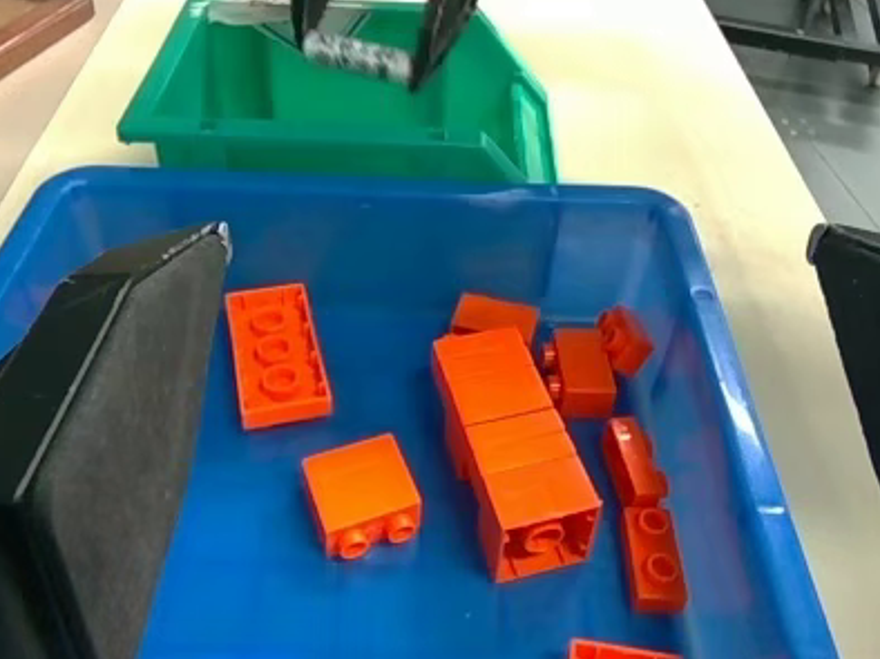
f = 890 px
* **the long orange block near column 280, row 369 measured width:** 1.1 inches
